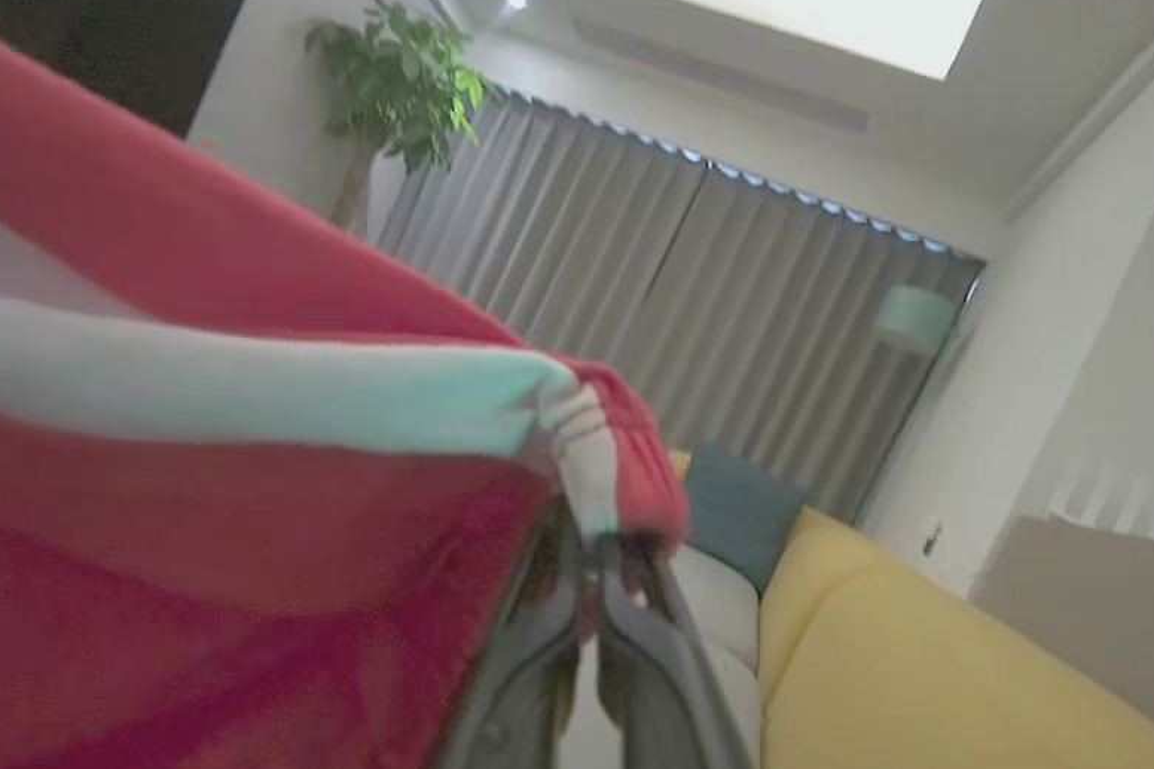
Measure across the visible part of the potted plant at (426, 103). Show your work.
Real size ≈ 70.3 cm
Edge pixels: (328, 117), (482, 96)
Apparent size = √((482 − 328)² + (117 − 96)²) = 155 px
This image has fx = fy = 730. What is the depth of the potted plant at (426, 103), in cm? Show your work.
Depth = focal length × real size / apparent size = 730 × 70.3 / 155 = 331.1 cm
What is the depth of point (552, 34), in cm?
398.0
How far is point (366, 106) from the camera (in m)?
3.212
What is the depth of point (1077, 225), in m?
2.229
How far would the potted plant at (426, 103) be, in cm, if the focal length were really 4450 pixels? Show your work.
Depth = focal length × real size / apparent size = 4450 × 70.3 / 155 = 2018.3 cm
